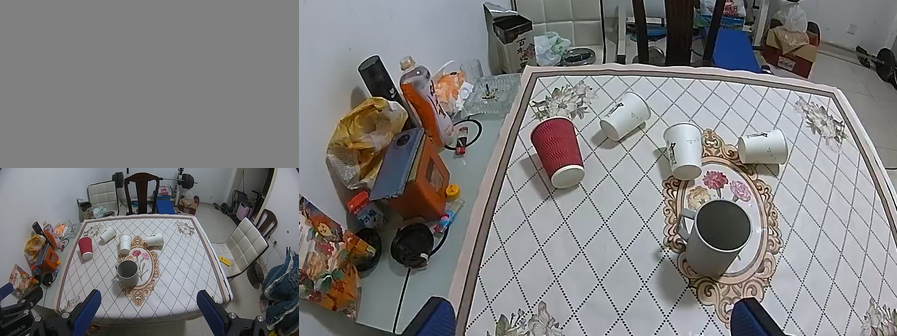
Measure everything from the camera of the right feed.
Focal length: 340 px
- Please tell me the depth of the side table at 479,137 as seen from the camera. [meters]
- 0.736 m or so.
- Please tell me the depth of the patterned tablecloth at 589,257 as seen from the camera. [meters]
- 0.543 m or so.
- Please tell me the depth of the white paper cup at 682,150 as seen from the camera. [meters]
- 0.585 m or so.
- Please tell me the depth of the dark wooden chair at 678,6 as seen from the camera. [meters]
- 1.217 m or so.
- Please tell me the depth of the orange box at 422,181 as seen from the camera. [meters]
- 0.540 m or so.
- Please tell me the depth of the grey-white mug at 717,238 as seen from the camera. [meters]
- 0.459 m or so.
